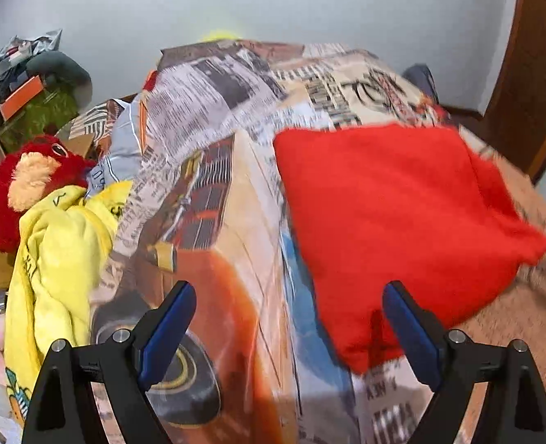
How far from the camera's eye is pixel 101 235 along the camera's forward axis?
294 mm

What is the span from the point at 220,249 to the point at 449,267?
9.32 inches

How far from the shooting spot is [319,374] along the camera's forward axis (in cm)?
16.4

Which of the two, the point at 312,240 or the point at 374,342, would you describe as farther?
the point at 312,240

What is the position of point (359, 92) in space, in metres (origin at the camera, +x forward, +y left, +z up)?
(0.462, -0.180, 0.274)

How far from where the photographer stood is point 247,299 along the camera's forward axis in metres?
0.24

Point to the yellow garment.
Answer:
[55,263]

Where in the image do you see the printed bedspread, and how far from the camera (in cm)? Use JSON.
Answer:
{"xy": [227, 238], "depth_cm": 29.9}

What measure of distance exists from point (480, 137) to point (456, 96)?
15.32 inches

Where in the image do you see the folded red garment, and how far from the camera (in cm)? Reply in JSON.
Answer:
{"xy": [391, 218], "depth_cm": 17.9}

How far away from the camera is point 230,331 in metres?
0.22

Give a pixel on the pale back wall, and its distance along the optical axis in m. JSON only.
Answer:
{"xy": [329, 5], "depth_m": 0.965}

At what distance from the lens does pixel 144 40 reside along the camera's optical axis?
39.21 inches

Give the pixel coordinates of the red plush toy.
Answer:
(30,181)

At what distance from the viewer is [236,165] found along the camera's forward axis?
39.1 centimetres

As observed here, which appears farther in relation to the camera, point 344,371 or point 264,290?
point 264,290

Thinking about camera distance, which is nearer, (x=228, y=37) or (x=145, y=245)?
(x=145, y=245)

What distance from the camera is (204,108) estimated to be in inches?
18.05

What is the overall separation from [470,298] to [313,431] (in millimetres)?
158

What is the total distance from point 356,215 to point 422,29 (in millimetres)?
1724

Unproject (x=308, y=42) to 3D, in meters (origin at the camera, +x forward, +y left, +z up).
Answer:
(1.154, -0.187, 1.018)

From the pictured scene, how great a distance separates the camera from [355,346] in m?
0.14
